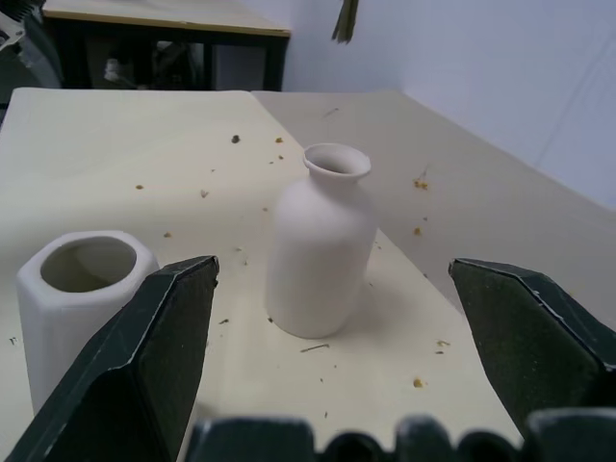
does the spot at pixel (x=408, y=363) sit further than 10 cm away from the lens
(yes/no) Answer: Yes
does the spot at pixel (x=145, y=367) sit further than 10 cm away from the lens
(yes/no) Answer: No
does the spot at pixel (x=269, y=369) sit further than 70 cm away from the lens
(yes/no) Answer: No
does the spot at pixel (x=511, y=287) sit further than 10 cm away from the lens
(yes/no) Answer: No
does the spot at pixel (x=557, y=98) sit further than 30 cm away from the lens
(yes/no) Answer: Yes
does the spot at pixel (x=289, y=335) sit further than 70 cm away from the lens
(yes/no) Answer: No
